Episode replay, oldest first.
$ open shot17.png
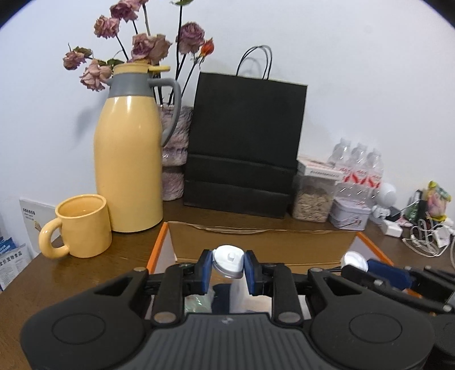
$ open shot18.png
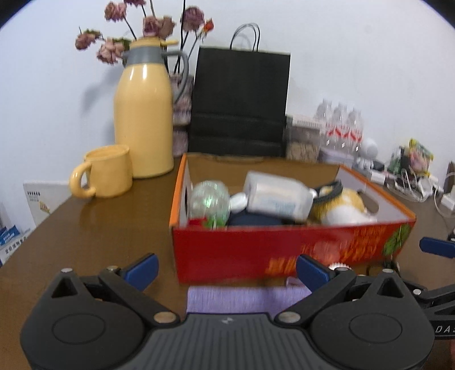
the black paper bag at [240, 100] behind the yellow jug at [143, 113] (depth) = 13.8 centimetres
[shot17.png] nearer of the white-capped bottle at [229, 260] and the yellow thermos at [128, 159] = the white-capped bottle
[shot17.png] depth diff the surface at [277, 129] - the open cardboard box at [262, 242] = 12.9 centimetres
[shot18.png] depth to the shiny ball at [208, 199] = 26.0 centimetres
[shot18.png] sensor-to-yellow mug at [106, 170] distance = 32.6 centimetres
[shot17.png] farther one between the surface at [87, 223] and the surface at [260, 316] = the surface at [87, 223]
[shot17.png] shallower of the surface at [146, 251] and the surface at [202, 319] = the surface at [202, 319]
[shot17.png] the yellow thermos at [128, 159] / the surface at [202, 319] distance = 33.3 centimetres
